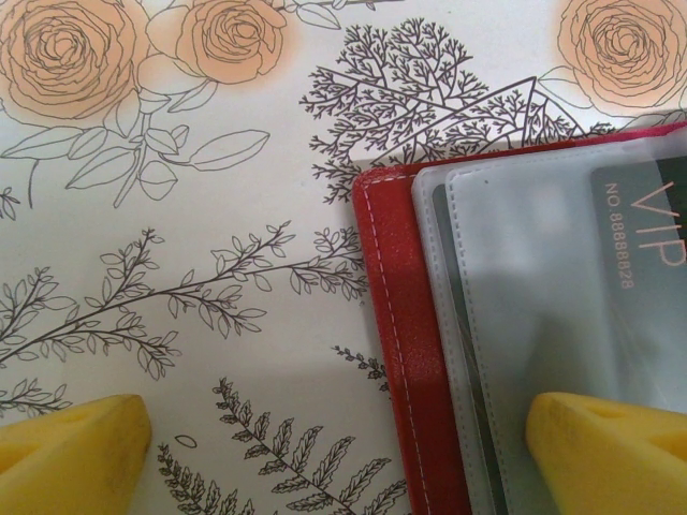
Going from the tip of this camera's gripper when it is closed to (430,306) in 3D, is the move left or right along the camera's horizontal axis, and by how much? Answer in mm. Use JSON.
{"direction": "right", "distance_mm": 17}

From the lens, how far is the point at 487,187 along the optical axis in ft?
0.305

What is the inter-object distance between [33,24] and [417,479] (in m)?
0.145

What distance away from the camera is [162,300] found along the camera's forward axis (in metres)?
0.099

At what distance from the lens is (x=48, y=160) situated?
0.101 m

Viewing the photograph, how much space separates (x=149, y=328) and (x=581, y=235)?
0.337 ft

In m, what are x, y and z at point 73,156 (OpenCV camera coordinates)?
(-0.067, -0.025, 0.102)

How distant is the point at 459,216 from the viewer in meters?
0.093

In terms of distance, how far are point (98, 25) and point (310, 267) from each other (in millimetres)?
82

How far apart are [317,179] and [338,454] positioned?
66mm

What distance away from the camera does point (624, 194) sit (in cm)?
9.6

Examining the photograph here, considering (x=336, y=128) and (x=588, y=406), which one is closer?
(x=588, y=406)

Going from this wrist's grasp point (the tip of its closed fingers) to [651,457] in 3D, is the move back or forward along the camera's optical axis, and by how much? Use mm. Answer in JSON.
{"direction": "back", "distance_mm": 31}

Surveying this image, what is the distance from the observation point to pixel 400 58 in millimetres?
109

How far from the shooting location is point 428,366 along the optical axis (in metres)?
0.094

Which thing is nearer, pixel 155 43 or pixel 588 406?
pixel 588 406

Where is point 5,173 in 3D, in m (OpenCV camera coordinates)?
(-0.083, -0.021, 0.100)

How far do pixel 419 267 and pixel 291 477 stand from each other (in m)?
0.057

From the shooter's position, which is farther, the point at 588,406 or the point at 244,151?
the point at 244,151

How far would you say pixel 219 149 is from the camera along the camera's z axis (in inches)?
4.09

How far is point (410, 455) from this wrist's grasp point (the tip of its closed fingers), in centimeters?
1.7

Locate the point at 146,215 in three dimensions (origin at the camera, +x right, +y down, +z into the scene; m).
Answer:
(-0.049, -0.011, 0.101)

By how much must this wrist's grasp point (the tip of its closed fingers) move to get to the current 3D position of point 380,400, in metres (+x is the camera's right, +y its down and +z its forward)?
(0.006, 0.000, 0.006)

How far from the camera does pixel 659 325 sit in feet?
0.314
